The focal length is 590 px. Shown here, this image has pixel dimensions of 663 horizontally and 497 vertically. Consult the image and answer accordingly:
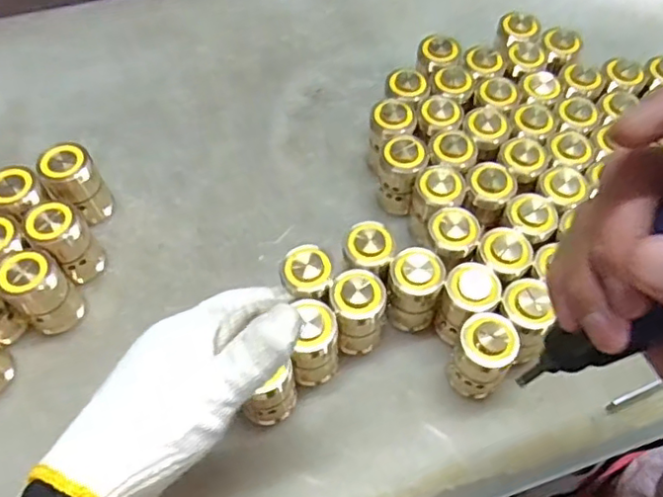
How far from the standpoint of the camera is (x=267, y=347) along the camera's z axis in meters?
0.29

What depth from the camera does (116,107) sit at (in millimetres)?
564

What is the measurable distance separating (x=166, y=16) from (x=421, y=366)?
0.46m

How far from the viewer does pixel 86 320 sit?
18.14 inches

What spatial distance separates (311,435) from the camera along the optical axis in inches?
15.97

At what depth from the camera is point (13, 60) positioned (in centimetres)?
60.1

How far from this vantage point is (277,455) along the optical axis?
40.0 centimetres

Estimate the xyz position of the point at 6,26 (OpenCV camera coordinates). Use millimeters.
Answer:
(-341, -234, 642)

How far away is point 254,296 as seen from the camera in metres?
0.38

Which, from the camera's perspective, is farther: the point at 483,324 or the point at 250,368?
the point at 483,324

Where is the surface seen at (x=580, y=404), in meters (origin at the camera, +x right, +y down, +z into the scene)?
(0.179, 0.112, 0.419)

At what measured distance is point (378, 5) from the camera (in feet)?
2.10

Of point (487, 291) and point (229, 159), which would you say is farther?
point (229, 159)

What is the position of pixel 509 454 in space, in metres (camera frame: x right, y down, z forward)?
(0.123, 0.142, 0.404)

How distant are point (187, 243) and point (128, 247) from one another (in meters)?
0.05

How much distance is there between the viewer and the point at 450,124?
48.6 cm

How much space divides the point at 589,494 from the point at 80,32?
0.99 meters

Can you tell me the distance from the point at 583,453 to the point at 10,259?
1.341 feet

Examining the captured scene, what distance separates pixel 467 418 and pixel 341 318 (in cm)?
11.6

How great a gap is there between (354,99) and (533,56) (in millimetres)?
167

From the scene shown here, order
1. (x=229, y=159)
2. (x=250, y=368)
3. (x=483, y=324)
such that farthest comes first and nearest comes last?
(x=229, y=159) → (x=483, y=324) → (x=250, y=368)

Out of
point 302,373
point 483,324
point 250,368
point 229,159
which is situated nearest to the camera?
point 250,368

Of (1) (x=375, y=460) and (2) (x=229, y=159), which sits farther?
(2) (x=229, y=159)
